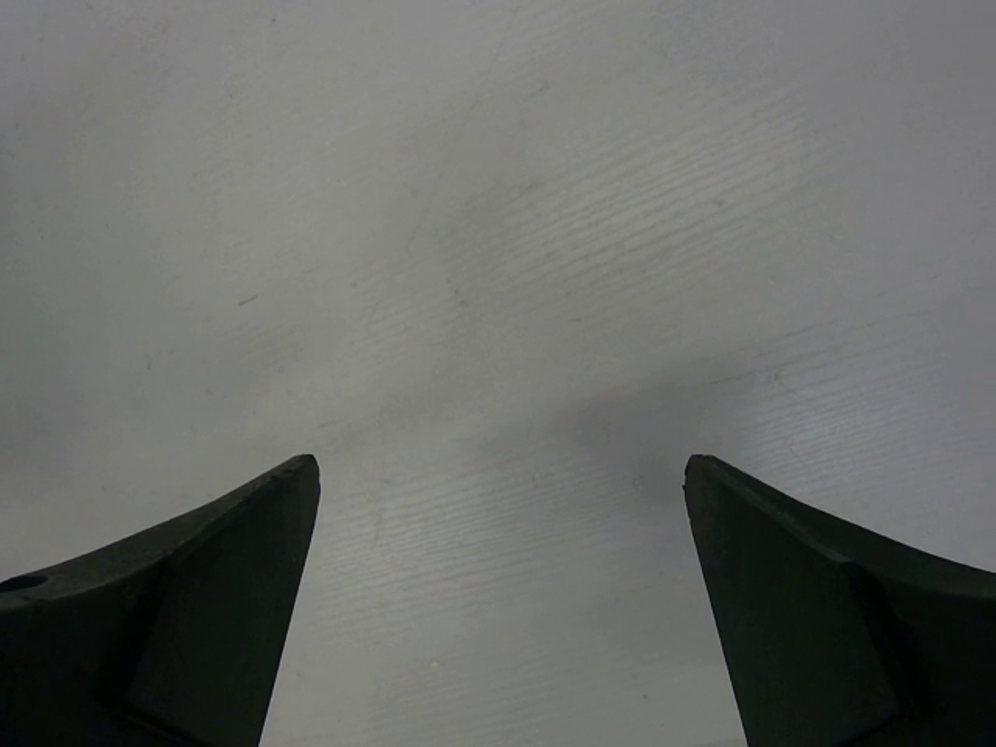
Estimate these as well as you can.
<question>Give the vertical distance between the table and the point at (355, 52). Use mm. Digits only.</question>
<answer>0</answer>
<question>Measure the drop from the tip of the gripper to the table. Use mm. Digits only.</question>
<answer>85</answer>
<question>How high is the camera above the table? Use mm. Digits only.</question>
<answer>225</answer>
